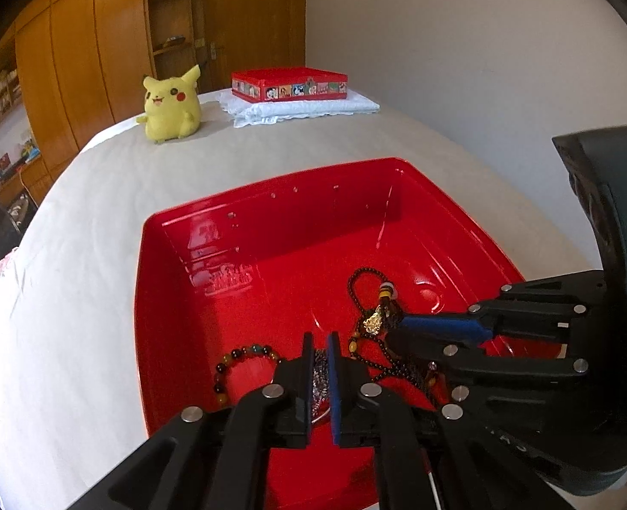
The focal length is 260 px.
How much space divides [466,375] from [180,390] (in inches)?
6.37

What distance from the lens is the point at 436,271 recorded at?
0.235m

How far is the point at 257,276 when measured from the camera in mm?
233

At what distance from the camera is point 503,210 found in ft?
1.047

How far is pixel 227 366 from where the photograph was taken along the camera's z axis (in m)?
0.174

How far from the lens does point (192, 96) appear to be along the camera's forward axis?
427mm

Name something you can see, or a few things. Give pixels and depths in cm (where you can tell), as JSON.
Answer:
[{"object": "gold charm", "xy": [373, 323], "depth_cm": 18.9}, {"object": "folded white cloth", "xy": [303, 109], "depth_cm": 51.2}, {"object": "yellow Pikachu plush", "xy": [170, 105], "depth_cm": 39.7}, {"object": "dark bead necklace", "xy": [365, 280]}, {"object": "ring", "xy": [320, 381]}, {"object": "red tray", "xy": [217, 220], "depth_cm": 22.0}]

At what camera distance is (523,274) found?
9.29 inches

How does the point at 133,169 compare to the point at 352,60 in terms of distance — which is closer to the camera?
the point at 133,169

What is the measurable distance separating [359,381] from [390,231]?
21.2 centimetres

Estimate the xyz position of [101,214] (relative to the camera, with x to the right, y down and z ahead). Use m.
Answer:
(-0.326, -0.067, 0.303)

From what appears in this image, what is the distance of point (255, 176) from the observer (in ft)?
1.137

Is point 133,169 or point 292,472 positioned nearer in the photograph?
point 292,472

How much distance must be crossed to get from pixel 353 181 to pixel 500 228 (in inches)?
8.63

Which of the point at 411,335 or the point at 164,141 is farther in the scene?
the point at 164,141

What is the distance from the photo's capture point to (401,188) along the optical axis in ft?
0.850

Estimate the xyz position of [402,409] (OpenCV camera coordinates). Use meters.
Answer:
(0.027, 0.046, 0.066)

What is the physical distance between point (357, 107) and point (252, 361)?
59.5 cm
